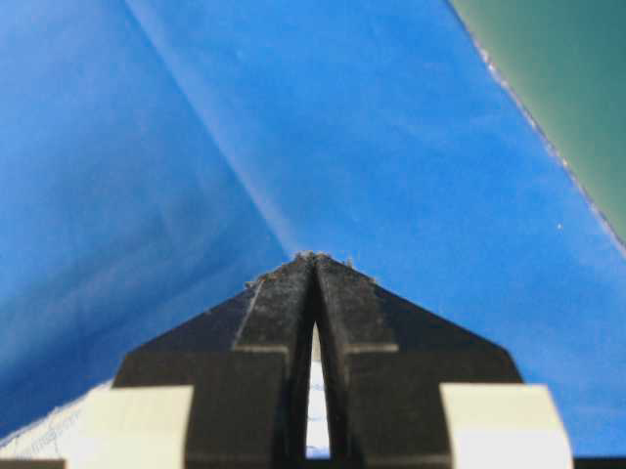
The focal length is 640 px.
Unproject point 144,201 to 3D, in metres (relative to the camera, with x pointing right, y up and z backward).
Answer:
(-0.087, 0.022, -0.336)

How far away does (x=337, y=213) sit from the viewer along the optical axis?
0.346 m

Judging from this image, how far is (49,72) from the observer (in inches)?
13.77

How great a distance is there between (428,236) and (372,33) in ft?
0.420

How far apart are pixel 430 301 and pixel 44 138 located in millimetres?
224

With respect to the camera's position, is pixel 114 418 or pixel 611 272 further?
pixel 611 272

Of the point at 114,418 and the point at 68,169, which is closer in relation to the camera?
the point at 114,418

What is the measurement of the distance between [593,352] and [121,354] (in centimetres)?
24.6

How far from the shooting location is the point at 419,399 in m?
0.076

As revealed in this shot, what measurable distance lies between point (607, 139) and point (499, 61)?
79 mm

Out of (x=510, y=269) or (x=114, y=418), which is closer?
(x=114, y=418)

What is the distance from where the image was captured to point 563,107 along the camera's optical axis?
37.9cm

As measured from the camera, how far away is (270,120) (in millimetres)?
356

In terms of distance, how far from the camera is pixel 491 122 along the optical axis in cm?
37.1

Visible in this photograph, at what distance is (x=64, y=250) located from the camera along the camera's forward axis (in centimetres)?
32.5

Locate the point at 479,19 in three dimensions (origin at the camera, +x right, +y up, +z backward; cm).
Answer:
(10.4, 13.8, -38.9)

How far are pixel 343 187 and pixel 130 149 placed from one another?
0.117 metres

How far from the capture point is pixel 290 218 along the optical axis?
0.343m

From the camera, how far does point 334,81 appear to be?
14.45 inches

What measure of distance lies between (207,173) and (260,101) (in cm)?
5.3

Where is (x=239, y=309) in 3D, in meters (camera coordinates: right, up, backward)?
(-0.012, -0.011, -0.106)
